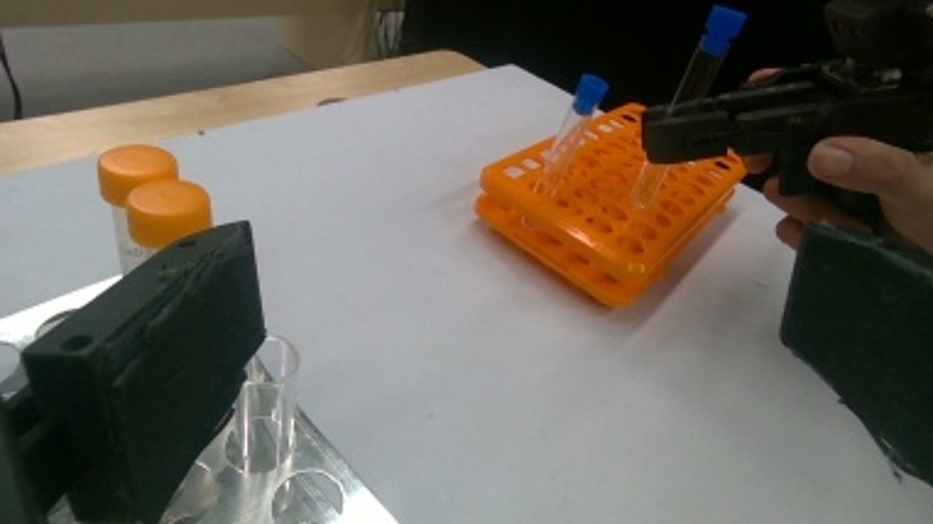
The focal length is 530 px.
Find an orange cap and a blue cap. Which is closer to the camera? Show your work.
Orange cap: pixel (135, 162), depth ≈ 15.5 cm
Blue cap: pixel (593, 89), depth ≈ 30.0 cm
Compare the depths: 15.5 < 30.0
Closer: orange cap
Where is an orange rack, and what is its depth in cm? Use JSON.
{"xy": [608, 243], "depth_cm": 31.5}
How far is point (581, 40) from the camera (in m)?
1.26
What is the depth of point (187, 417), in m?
0.07
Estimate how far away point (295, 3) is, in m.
1.65
